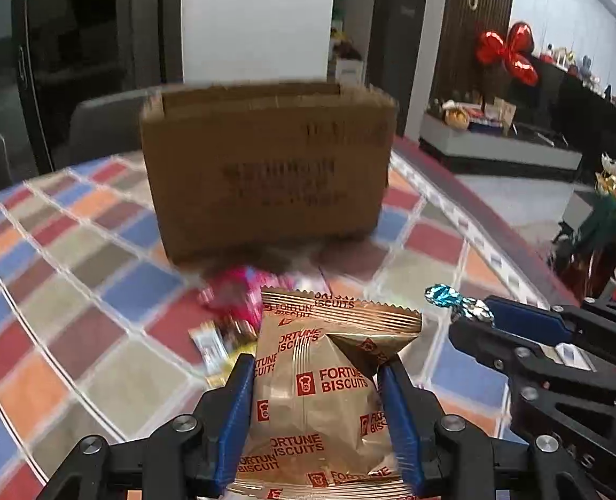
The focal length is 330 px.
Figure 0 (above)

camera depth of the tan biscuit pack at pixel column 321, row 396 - 9.2 centimeters
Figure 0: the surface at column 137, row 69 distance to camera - 118.8 centimeters
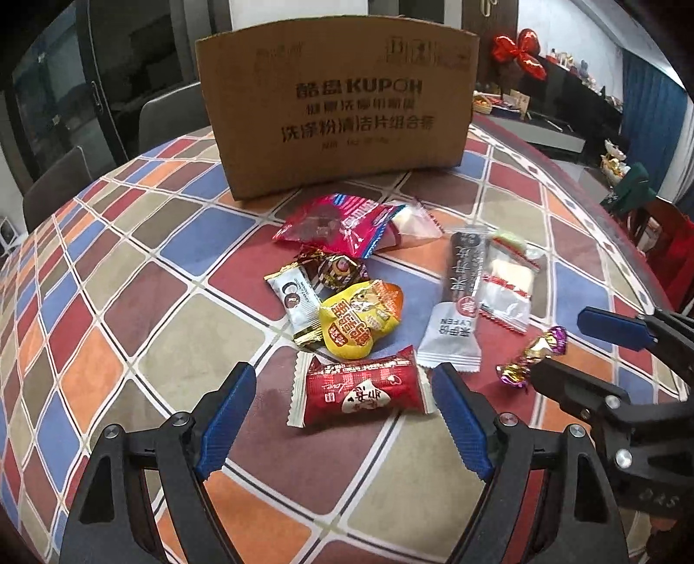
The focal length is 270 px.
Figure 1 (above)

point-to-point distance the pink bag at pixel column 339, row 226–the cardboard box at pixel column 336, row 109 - 10.1 centimeters
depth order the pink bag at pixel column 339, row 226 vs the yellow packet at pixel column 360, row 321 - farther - the pink bag
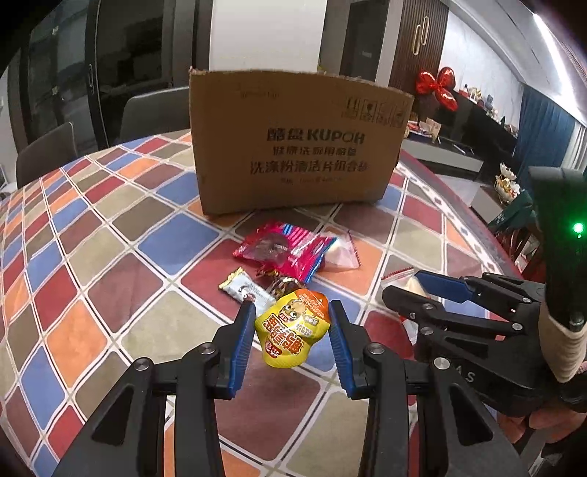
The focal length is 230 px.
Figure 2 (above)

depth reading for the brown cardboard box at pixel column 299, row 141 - 19.5 centimeters
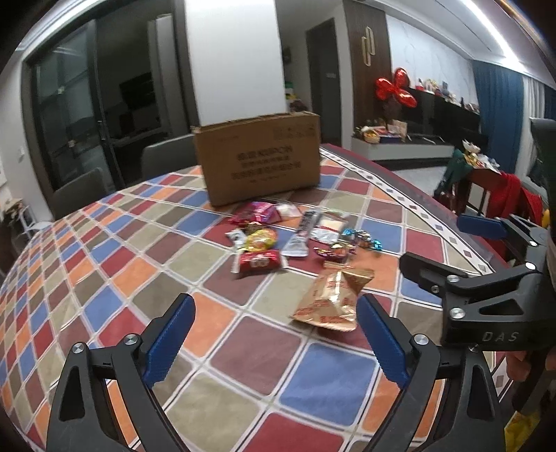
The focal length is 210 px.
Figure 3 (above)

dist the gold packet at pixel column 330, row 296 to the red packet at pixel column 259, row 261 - 10.1 centimeters
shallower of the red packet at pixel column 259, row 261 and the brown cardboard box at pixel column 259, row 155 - the red packet
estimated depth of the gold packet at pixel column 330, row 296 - 18.7 centimeters
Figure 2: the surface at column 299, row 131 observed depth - 18.7 centimeters
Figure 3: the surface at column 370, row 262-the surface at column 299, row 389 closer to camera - the surface at column 299, row 389
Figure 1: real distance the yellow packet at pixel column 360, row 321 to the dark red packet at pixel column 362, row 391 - 3.5 centimeters
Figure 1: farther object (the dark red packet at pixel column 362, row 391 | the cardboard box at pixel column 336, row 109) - the cardboard box
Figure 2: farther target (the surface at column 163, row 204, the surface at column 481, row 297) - the surface at column 163, row 204
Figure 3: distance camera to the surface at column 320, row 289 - 20.0 centimeters
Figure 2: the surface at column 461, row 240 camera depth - 26.2 centimeters
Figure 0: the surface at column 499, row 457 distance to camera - 5.8 centimeters
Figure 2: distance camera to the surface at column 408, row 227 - 26.2 centimeters
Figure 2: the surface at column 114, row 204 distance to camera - 24.3 centimeters
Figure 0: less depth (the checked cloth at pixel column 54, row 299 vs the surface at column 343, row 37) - the checked cloth at pixel column 54, row 299
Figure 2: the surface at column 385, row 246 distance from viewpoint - 23.3 centimeters
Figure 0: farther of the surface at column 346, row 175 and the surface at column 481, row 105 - the surface at column 481, row 105
